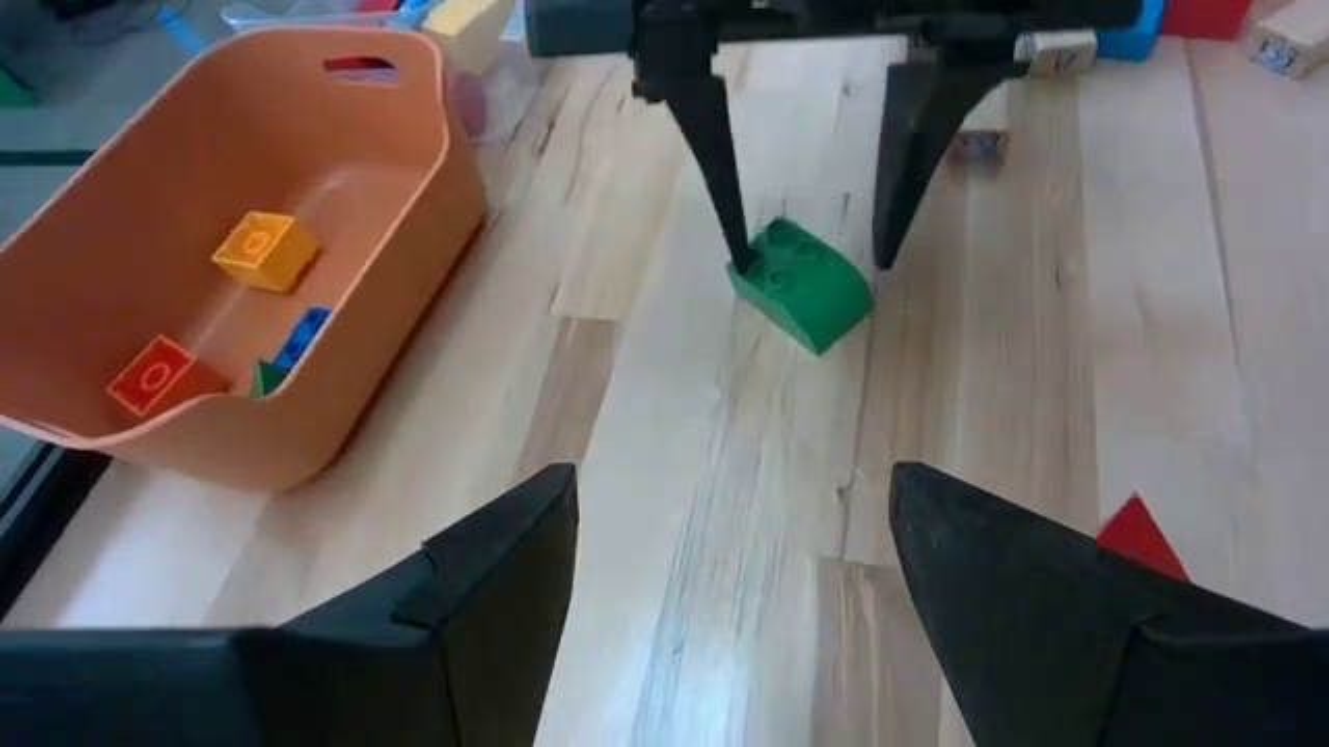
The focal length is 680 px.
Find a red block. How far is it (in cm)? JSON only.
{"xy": [1132, 538], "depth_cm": 18.8}
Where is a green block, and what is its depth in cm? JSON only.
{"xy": [804, 287], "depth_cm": 25.4}
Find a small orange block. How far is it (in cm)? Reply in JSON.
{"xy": [264, 252], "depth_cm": 32.3}
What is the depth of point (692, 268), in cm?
29.3
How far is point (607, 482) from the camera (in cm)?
25.0
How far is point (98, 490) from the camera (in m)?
0.297
